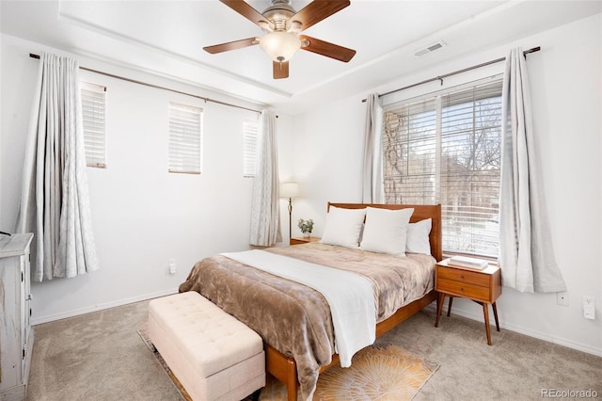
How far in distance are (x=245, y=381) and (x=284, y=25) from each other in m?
2.38

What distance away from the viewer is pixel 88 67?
2.97 metres

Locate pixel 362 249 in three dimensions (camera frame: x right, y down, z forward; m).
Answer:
(0.67, 0.54, 3.02)

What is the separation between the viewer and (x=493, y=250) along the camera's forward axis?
2.76m

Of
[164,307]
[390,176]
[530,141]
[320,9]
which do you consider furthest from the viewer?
[390,176]

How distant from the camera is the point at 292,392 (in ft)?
4.96

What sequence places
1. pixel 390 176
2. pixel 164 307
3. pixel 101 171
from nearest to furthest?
pixel 164 307 < pixel 101 171 < pixel 390 176

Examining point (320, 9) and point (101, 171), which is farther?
point (101, 171)

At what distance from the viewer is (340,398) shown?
170 centimetres

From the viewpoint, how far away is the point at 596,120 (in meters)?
2.23

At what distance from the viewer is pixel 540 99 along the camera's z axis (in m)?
2.48

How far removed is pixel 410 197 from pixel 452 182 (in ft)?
1.68

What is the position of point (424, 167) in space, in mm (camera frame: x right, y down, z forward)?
(1472, -397, 3305)

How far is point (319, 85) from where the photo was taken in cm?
373

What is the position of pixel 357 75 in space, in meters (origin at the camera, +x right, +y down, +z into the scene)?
(0.70, -1.53, 3.41)

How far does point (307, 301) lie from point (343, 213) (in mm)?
1913

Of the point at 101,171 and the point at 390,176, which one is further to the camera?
the point at 390,176

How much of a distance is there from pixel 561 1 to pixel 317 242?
3120 mm

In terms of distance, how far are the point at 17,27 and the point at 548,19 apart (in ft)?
15.1

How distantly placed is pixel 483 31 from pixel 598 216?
5.95ft

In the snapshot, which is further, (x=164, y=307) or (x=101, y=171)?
(x=101, y=171)

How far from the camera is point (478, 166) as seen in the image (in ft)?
9.44

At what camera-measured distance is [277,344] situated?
161cm
